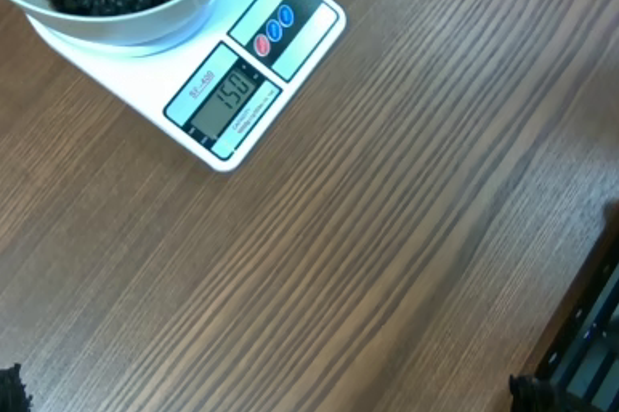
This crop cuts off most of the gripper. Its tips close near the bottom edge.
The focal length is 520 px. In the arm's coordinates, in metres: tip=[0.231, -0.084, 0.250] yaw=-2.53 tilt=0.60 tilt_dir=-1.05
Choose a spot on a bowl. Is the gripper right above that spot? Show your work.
Bowl: at (170, 15)
Spot straight below the gripper: (253, 322)
Offset right in the picture ≈ -0.051 m
Offset up in the picture ≈ 0.174 m
Picture right, in the arm's axes = (cos(yaw), sin(yaw)) = (cos(-2.53), sin(-2.53)) = (-0.819, -0.574)
Picture up, in the arm's axes = (-sin(yaw), cos(yaw)) = (0.574, -0.819)
Move = offset right * picture right + offset up * picture up = -0.051 * (-0.819, -0.574) + 0.174 * (0.574, -0.819) = (0.142, -0.113) m
Goal = tip + move = (0.231, -0.084) + (0.142, -0.113) = (0.373, -0.197) m
Distance to move = sqrt(0.142^2 + (-0.113)^2) = 0.181 m
Lined up (within 0.02 m)? 0.181 >= 0.02, so no
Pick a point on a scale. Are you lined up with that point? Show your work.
Scale: at (212, 79)
Spot straight below the gripper: (253, 322)
Offset right in the picture ≈ -0.032 m
Offset up in the picture ≈ 0.164 m
Picture right, in the arm's axes = (cos(yaw), sin(yaw)) = (cos(-2.53), sin(-2.53)) = (-0.819, -0.574)
Picture up, in the arm's axes = (-sin(yaw), cos(yaw)) = (0.574, -0.819)
Move = offset right * picture right + offset up * picture up = -0.032 * (-0.819, -0.574) + 0.164 * (0.574, -0.819) = (0.120, -0.116) m
Goal = tip + move = (0.231, -0.084) + (0.120, -0.116) = (0.351, -0.200) m
Distance to move = sqrt(0.120^2 + (-0.116)^2) = 0.167 m
Lined up (within 0.02 m)? 0.167 >= 0.02, so no
